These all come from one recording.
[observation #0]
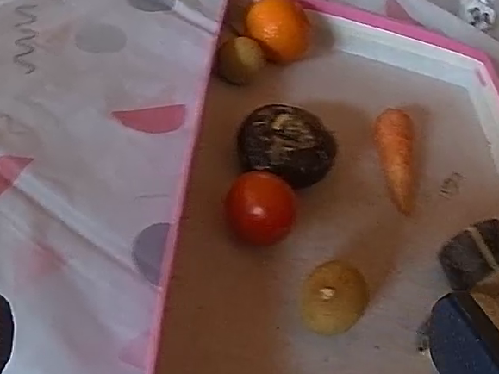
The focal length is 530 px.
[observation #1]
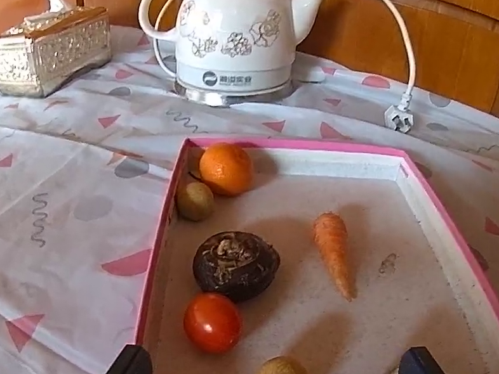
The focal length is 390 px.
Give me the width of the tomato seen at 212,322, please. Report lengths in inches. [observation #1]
1.2 inches.

